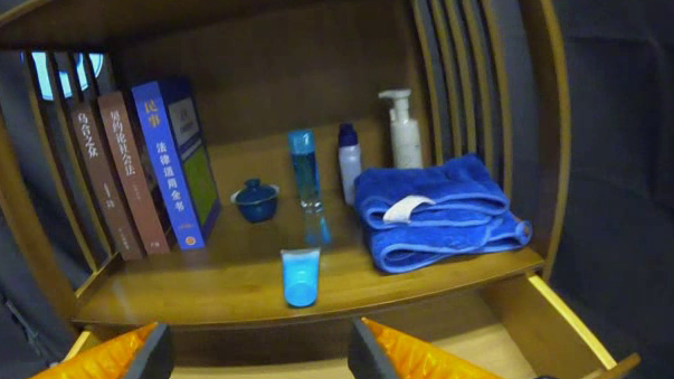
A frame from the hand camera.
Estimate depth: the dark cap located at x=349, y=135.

approx. 49.9 cm

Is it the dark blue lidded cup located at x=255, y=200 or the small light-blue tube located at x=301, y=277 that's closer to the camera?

the small light-blue tube

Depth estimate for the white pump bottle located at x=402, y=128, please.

approx. 50.5 cm

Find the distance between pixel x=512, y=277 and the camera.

approx. 32.6 cm

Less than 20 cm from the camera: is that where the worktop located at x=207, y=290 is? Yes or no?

no

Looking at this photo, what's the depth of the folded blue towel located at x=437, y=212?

approx. 36.0 cm

